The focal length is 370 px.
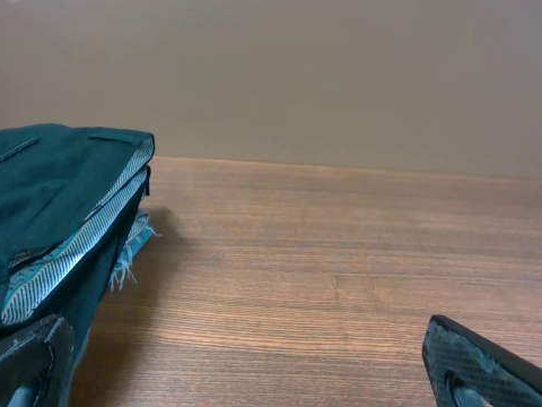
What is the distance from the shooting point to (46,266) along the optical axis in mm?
223

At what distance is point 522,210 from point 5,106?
811 mm

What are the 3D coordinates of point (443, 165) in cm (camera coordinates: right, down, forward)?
(28.5, -6.3, 62.4)

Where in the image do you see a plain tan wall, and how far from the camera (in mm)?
[340, 79], 550 mm

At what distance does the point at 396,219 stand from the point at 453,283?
122 mm

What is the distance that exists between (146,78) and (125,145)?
0.871 ft

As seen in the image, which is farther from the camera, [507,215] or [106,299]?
[507,215]

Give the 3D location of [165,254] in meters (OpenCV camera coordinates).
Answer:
(-0.114, 0.055, 0.388)

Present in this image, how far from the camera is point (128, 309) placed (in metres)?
0.319

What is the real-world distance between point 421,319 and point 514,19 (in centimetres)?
43.2

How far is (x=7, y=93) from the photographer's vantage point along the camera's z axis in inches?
22.01

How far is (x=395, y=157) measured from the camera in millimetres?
617

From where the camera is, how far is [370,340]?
12.31 inches

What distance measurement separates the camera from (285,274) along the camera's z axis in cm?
37.9

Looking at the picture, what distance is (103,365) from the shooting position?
0.268 metres

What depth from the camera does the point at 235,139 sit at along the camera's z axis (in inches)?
23.67

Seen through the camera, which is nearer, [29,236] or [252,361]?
[29,236]

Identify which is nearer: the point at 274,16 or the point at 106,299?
the point at 106,299
